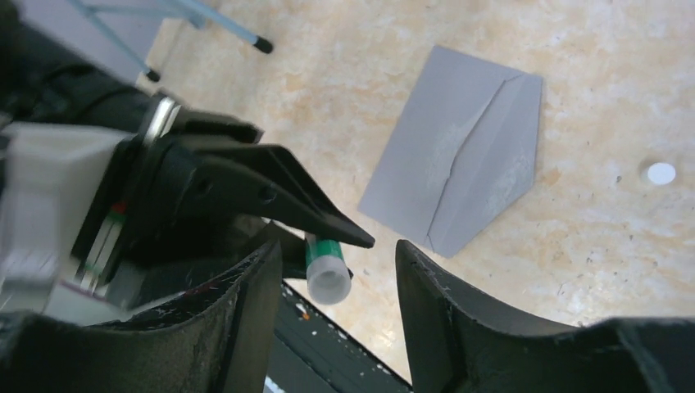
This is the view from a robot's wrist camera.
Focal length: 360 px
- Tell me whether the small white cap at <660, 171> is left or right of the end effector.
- right
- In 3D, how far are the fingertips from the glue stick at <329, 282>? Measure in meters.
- approximately 0.019 m
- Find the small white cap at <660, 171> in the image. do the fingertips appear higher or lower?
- lower
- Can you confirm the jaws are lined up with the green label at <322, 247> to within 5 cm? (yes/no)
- yes
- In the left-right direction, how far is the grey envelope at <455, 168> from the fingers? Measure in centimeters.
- right 12.7 cm
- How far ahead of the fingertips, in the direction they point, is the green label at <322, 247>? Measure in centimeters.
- approximately 1.3 cm
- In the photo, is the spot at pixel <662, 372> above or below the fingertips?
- below
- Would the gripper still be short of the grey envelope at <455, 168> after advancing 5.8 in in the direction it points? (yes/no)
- yes
